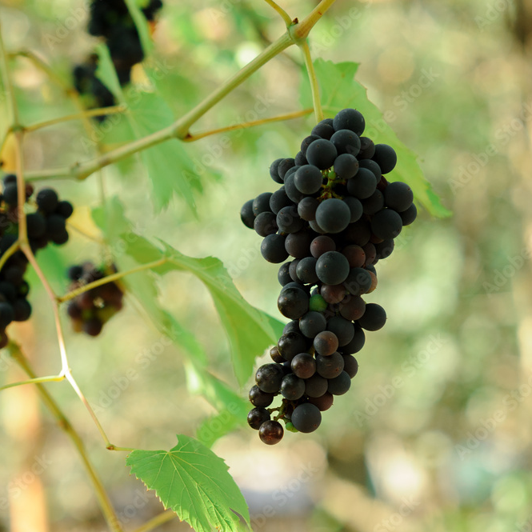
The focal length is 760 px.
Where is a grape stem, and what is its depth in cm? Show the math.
Pixel: (247, 125)
Edges: (182, 139), (313, 110)
Apparent span = sqrt((313 - 182)^2 + (139 - 110)^2) = 134 px
Actual span: about 6.2 cm
Distance from the camera = focal length * actual span / apparent span = 760 * 6.2 / 134 = 35.2 cm
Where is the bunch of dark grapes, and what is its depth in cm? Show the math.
Pixel: (324, 267)
Edges: (276, 442), (353, 109)
Apparent span = sqrt((353 - 276)^2 + (442 - 109)^2) = 342 px
Actual span: about 13.3 cm
Distance from the camera = focal length * actual span / apparent span = 760 * 13.3 / 342 = 29.6 cm
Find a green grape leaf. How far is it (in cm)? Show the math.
Pixel: (376, 126)
Edges: (315, 61), (448, 214)
Apparent span = sqrt((448 - 315)^2 + (214 - 61)^2) = 203 px
Actual span: about 9.7 cm
Distance from the camera = focal length * actual span / apparent span = 760 * 9.7 / 203 = 36.3 cm
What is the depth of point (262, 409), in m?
0.297
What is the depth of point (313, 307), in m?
0.295
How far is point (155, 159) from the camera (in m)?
0.431
